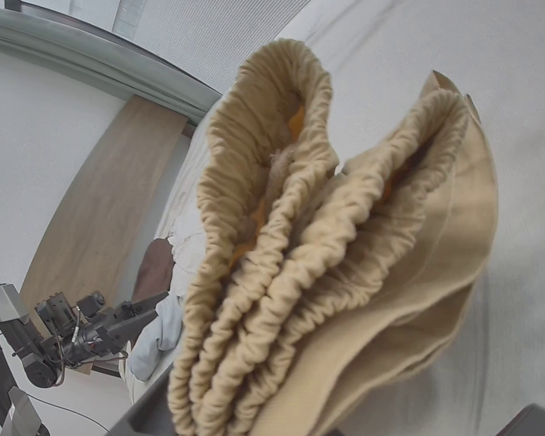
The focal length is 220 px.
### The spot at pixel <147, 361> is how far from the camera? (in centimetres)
38.3 centimetres

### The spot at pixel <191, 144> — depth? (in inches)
46.6 inches

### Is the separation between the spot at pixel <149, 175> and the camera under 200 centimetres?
yes

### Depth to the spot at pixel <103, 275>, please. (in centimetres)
75.8 centimetres

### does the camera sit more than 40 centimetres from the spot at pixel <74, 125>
yes

